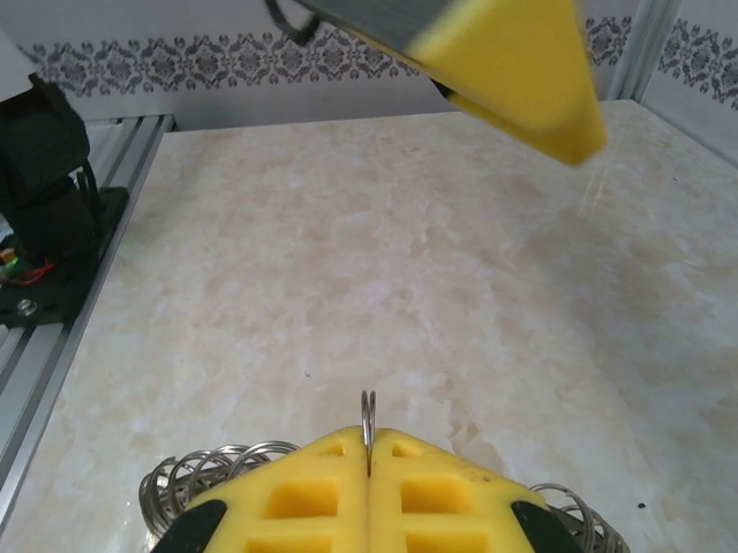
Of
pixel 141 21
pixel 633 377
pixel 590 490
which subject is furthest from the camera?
pixel 141 21

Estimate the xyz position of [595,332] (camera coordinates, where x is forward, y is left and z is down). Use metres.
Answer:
(0.355, -0.178, 0.040)

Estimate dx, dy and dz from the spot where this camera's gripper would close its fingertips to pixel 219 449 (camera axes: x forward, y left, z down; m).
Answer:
(0.180, 0.091, 0.067)

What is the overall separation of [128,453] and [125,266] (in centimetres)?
19.5

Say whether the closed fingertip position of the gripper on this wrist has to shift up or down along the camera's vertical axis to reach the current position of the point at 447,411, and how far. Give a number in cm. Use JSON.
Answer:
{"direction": "down", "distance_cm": 5.3}

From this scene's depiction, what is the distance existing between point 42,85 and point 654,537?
50.9cm

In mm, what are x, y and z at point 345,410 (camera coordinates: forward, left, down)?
(306, 16, 87)

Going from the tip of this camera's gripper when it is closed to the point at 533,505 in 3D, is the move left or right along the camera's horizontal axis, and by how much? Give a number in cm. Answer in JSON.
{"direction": "right", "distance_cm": 2.2}

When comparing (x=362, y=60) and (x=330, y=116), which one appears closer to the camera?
(x=362, y=60)

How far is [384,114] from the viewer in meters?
0.718

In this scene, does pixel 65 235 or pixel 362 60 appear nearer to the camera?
pixel 65 235

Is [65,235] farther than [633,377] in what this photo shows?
Yes

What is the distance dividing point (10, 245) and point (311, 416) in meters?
0.352

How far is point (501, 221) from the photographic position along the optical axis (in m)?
0.464

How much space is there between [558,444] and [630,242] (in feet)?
0.808

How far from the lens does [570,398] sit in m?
0.312

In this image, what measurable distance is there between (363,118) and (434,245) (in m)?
0.366

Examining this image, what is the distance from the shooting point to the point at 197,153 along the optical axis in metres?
0.578

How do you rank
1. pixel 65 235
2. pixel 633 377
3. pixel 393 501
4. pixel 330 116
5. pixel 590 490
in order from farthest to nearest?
pixel 330 116 → pixel 65 235 → pixel 633 377 → pixel 590 490 → pixel 393 501

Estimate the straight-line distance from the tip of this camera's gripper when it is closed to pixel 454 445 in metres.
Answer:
0.213

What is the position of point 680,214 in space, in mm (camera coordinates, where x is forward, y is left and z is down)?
(472, -327, -70)

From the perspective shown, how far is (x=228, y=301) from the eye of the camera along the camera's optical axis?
1.258 ft

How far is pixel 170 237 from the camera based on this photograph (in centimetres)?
44.7

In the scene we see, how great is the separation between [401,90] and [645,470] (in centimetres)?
60.0

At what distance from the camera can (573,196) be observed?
1.639ft

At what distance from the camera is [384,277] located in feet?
1.327

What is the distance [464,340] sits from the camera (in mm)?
350
